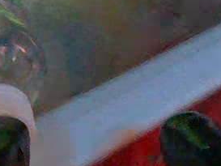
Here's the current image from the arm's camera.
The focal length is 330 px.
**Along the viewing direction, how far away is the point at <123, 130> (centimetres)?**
16.4

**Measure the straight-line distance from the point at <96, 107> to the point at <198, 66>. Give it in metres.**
0.065

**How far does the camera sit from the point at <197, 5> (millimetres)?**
250

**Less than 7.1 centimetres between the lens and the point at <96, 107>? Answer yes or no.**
no

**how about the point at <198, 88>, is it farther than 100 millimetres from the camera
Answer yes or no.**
yes

